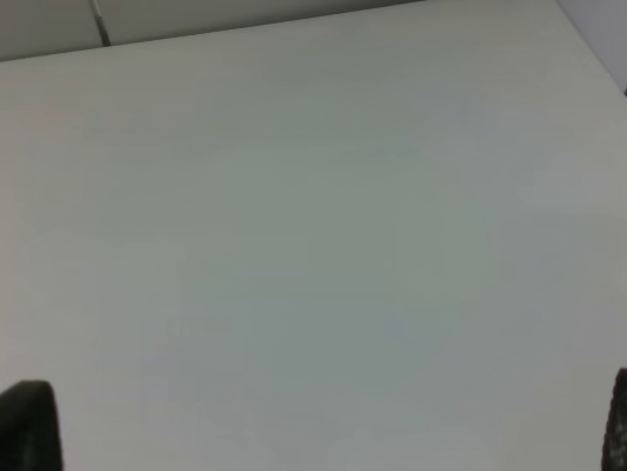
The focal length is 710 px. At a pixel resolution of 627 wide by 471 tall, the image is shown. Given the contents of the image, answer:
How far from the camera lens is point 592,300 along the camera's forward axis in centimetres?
45.1

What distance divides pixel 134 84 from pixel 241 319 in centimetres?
26.8

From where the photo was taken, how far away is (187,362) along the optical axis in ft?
1.42

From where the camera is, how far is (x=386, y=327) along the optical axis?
443 millimetres

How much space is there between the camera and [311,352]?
43.4cm

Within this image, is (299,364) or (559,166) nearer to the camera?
(299,364)

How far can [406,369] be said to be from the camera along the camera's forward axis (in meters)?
0.42

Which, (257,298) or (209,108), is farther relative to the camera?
(209,108)

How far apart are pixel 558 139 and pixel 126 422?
371mm

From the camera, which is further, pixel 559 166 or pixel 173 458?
pixel 559 166

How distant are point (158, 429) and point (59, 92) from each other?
0.34 m

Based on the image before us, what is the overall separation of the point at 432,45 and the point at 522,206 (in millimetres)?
201

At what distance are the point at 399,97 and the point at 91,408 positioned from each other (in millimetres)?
341

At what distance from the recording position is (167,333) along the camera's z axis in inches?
17.57

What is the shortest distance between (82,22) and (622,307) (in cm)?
50.5

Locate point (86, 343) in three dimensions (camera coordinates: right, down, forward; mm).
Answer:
(-140, 67, 444)

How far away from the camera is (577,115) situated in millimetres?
567

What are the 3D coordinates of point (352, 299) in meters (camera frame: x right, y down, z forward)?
(0.025, 0.041, 0.458)

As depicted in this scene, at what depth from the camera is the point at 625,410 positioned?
110 mm

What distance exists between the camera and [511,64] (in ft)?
2.02

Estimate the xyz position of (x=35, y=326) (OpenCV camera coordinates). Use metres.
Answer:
(-0.175, 0.057, 0.453)
